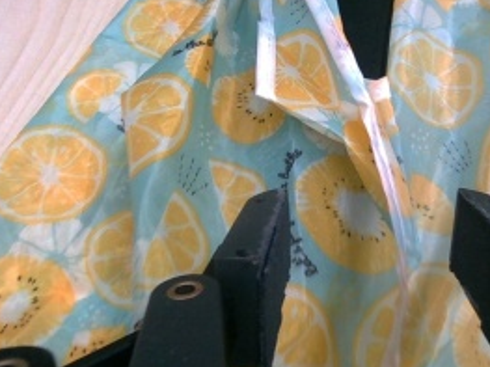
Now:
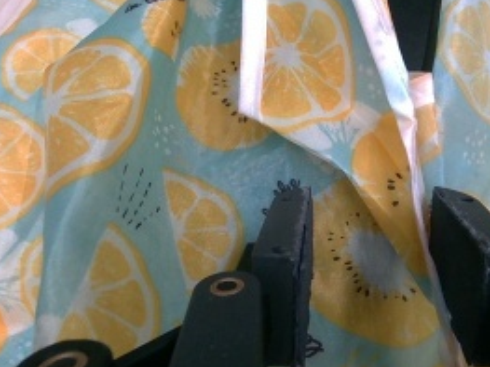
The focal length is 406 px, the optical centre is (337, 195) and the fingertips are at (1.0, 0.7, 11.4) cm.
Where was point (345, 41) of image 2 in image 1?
[326, 61]
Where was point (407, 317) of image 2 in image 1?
[378, 253]
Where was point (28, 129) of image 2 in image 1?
[88, 144]
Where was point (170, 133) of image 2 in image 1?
[211, 136]
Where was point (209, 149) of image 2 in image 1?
[240, 144]
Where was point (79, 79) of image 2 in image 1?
[147, 101]
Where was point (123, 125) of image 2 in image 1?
[179, 129]
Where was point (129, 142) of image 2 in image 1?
[183, 140]
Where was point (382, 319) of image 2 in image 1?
[359, 254]
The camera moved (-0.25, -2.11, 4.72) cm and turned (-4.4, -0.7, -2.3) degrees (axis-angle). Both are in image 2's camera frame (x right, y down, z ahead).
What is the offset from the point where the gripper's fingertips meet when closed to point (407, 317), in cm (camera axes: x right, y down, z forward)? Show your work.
Same point in image 1: (378, 253)
Lens distortion: small
Corrected for the turn = (378, 253) rotated by (4.4, 0.7, 2.3) degrees = (381, 223)
Shift in y = 223 - 317 = -94 px
Pixels from centre = 223 - 195 = 28 px
Depth = (focal length * move down - pixels from centre * move ahead) / shift = (406 * (-2.11) - 28 * 4.72) / (-94) = (-856.66 - 132.16) / (-94) = -988.82 / (-94) = 10.5 cm
Right of the camera = (x - centre x) * depth / focal length = (407 - 337) * 10.5 / 406 = 1.8 cm
Down from the camera = (y - centre y) * depth / focal length = (317 - 195) * 10.5 / 406 = 3.2 cm
Offset = (right, down, depth) - fingertips = (1.8, 3.2, 10.5) - (1.0, 0.7, 11.4) = (0.8, 2.5, -0.9) cm
Would the fingertips close on that exact spot? no
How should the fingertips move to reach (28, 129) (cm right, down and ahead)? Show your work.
Same point in image 1: (88, 144)
Lens distortion: small
Corrected for the turn = (88, 144) rotated by (4.4, 0.7, 2.3) degrees = (94, 102)
Shift in x = 94 - 28 = 66 px
Pixels from centre = 94 - 337 = -243 px
Depth = (focal length * move right - pixels from centre * move ahead) / shift = (406 * (-0.25) - (-243) * 4.72) / 66 = (-101.5 - (-1146.96)) / 66 = 1045.46 / 66 = 15.8 cm
Right of the camera = (x - centre x) * depth / focal length = (28 - 337) * 15.8 / 406 = -12.0 cm
Down from the camera = (y - centre y) * depth / focal length = (129 - 195) * 15.8 / 406 = -2.6 cm
Offset = (right, down, depth) - fingertips = (-12.0, -2.6, 15.8) - (1.0, 0.7, 11.4) = (-13.0, -3.3, 4.4) cm
Would the fingertips close on that exact spot? no
